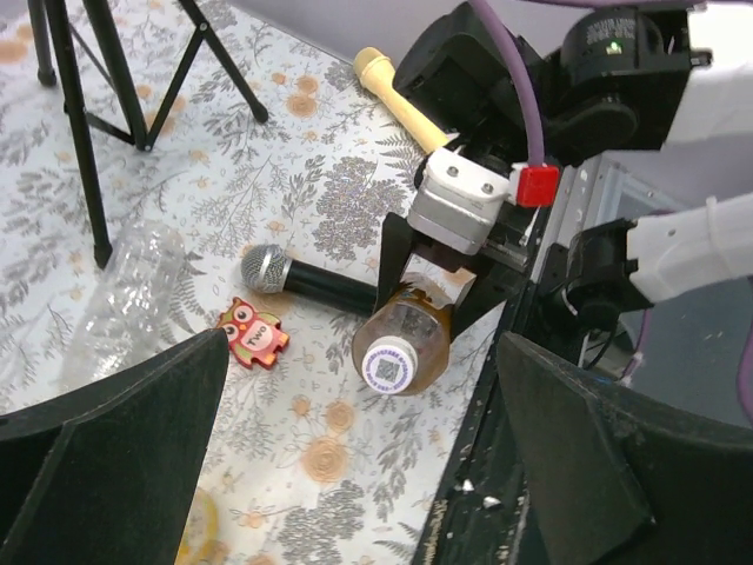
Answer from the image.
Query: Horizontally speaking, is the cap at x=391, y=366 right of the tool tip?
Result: yes
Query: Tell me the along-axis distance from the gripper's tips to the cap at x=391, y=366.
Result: Roughly 1.9 inches.
